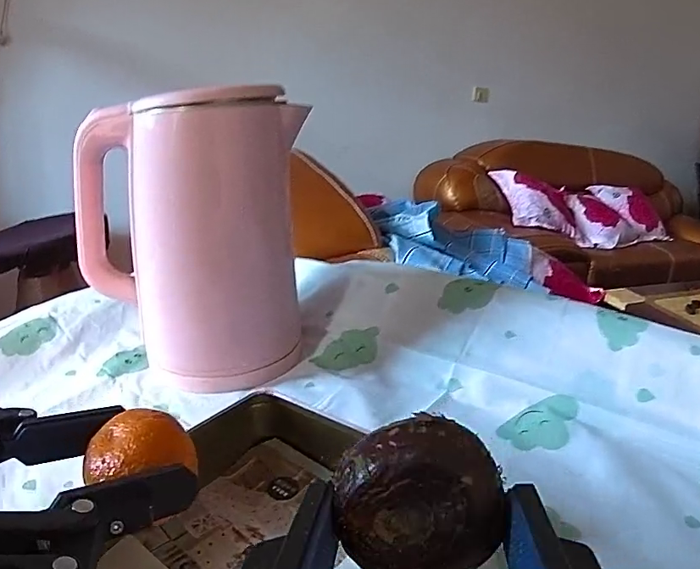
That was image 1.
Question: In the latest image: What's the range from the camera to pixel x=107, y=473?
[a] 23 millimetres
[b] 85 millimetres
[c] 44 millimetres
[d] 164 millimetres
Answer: [d]

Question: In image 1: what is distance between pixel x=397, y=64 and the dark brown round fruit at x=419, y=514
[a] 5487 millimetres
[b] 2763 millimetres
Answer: [b]

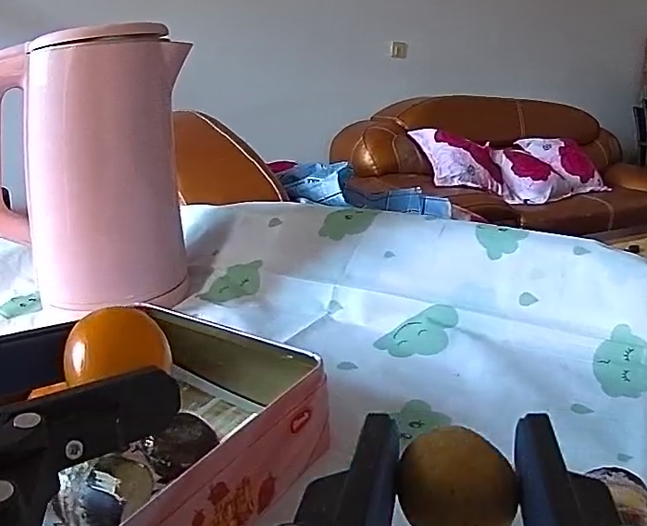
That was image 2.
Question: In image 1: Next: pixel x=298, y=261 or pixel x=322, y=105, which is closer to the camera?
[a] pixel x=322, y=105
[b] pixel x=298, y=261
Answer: [b]

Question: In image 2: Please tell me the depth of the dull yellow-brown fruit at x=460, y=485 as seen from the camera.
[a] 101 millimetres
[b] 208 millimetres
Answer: [a]

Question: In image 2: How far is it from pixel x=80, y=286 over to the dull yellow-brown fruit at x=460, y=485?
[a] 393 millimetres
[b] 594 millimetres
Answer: [a]

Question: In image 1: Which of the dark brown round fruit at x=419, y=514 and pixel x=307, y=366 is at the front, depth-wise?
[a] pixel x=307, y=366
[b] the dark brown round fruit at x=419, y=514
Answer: [b]

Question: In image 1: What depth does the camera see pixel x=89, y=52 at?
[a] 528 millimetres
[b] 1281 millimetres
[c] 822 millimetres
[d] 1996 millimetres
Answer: [d]

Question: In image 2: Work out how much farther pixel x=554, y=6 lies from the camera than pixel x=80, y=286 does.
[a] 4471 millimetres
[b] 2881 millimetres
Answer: [b]

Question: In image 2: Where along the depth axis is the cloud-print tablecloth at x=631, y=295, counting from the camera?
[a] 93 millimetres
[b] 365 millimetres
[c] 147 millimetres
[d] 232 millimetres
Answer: [b]

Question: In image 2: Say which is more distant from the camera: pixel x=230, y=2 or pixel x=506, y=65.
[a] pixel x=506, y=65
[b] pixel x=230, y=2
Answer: [a]

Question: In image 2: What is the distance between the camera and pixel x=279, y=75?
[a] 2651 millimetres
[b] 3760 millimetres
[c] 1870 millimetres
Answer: [a]

